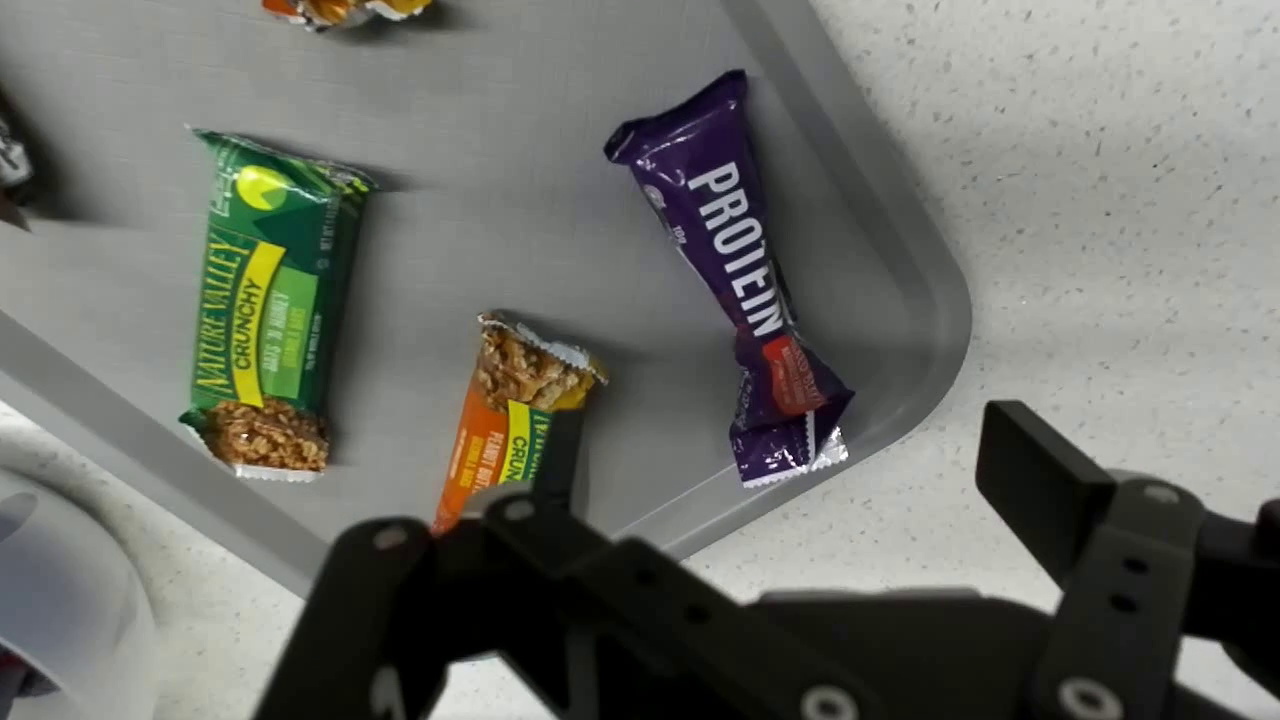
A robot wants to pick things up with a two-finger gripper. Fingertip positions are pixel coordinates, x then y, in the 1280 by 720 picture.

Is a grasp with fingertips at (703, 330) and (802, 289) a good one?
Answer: Yes

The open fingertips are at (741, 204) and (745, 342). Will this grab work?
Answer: No

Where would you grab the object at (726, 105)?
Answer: [[686, 303], [796, 261]]

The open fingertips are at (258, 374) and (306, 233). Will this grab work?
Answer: No

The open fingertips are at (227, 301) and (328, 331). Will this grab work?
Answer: No

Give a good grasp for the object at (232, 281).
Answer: [[181, 293], [371, 338]]

